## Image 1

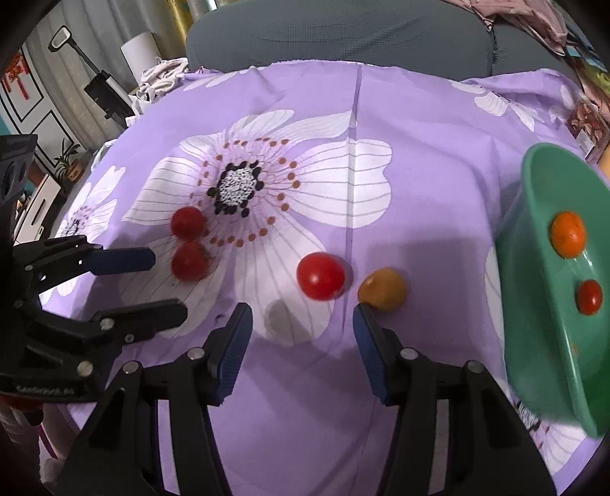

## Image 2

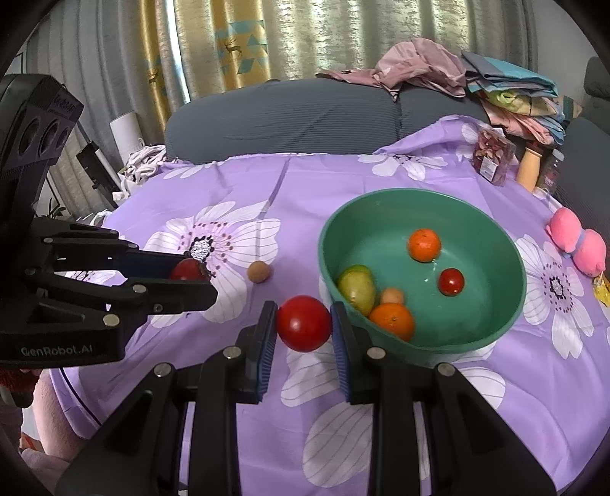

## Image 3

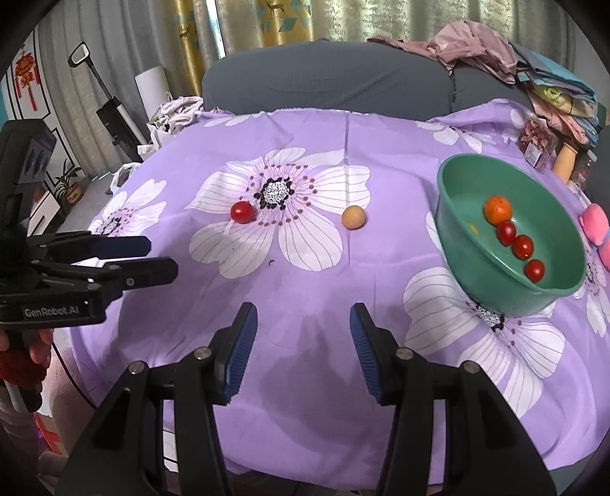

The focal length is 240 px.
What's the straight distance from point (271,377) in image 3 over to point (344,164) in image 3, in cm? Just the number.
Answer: 25.6
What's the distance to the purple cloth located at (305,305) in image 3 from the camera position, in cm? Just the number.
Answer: 19.9
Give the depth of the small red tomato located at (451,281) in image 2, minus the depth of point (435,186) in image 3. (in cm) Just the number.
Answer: -7.4
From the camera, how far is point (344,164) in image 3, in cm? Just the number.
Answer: 28.8
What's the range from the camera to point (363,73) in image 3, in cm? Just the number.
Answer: 46.9
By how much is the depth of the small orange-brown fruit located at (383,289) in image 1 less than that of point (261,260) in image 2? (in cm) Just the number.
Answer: 17.1
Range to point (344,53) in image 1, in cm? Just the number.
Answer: 35.3
